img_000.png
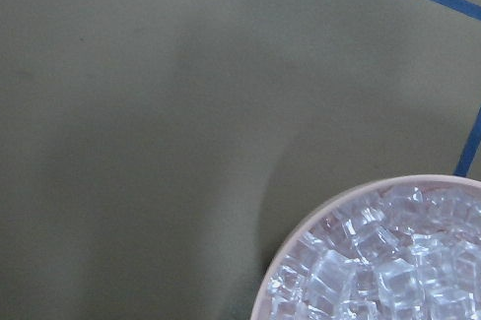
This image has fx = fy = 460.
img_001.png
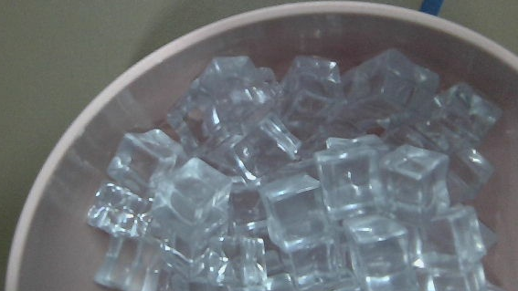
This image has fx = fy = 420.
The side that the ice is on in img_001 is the right.
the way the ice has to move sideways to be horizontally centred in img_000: left.
